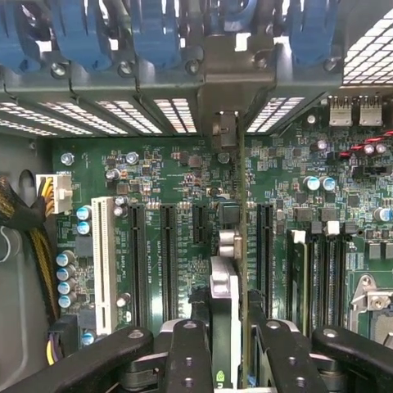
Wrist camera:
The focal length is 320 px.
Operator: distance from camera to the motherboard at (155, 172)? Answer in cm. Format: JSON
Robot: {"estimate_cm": 21}
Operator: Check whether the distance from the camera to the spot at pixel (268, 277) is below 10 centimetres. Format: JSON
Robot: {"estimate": false}
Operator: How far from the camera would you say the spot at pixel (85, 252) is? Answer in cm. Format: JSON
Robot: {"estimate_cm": 21}
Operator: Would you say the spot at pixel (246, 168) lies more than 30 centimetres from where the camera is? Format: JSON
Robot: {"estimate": false}
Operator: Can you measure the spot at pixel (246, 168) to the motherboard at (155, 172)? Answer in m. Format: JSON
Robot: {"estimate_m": 0.06}
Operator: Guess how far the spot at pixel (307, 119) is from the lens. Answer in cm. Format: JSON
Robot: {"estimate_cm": 20}
